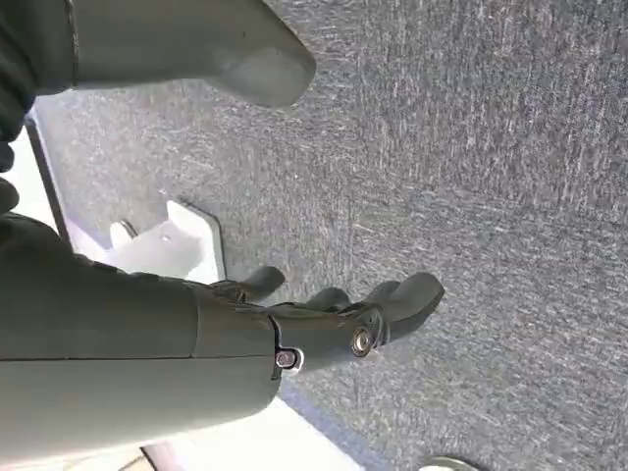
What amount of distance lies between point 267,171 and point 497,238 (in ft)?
2.03

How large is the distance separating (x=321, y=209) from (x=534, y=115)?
511 mm

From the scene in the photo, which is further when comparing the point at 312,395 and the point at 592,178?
the point at 312,395

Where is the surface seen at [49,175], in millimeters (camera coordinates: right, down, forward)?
(-1892, -432, 3061)

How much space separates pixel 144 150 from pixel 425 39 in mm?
1290

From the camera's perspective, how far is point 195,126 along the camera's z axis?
1.31 meters

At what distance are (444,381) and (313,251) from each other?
42.7cm

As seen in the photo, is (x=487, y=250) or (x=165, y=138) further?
(x=165, y=138)

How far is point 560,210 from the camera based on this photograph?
60.5 centimetres

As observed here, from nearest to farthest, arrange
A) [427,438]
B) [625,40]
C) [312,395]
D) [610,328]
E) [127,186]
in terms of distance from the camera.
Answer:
1. [625,40]
2. [610,328]
3. [427,438]
4. [312,395]
5. [127,186]

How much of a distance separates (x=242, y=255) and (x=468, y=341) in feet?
2.51

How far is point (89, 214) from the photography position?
8.507 ft

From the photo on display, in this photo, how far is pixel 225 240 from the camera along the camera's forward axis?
1395mm

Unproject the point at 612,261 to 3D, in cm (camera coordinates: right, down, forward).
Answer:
(41.4, 3.6, 57.4)

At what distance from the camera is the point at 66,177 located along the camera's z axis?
2745 mm

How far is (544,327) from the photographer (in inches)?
26.68

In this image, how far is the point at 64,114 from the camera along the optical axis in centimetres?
233.6

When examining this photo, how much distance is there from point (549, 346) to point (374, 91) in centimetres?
53.4

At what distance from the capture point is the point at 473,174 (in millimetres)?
688

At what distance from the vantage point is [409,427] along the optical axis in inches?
39.45

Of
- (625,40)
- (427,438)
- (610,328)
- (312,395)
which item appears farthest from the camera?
(312,395)

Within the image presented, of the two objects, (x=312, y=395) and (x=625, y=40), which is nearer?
(x=625, y=40)

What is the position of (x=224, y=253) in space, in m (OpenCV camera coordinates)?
(-0.300, 0.061, 1.432)
